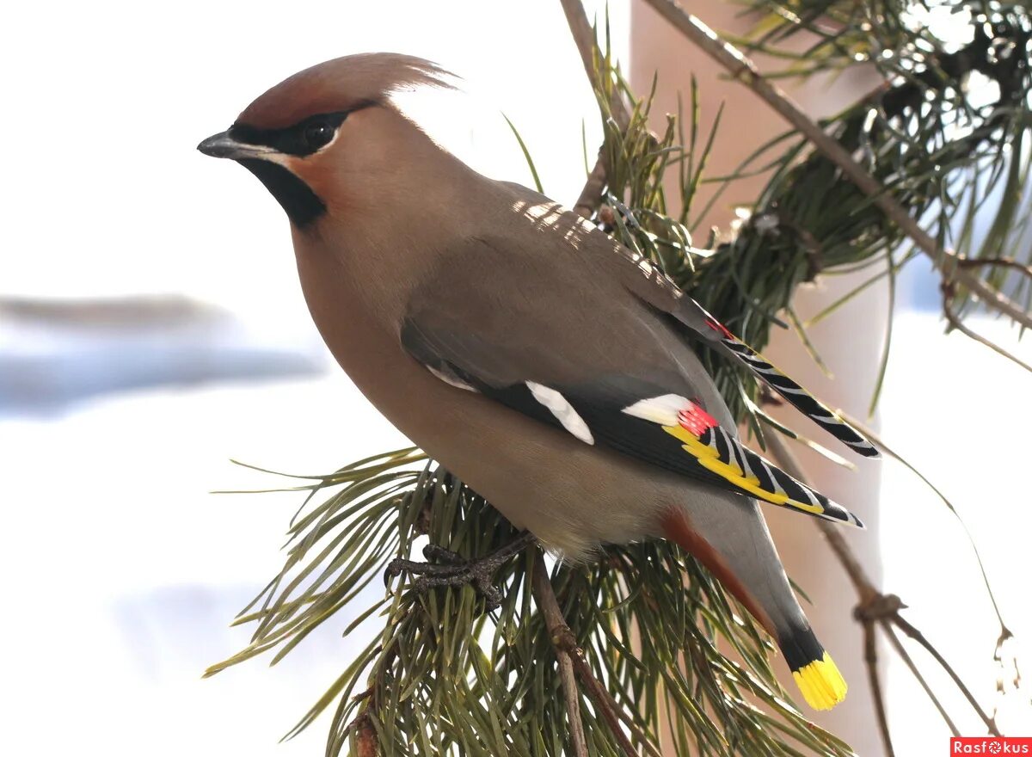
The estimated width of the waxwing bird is 2.3in.
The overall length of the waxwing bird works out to 7.0in.
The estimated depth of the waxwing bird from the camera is 14.4in.
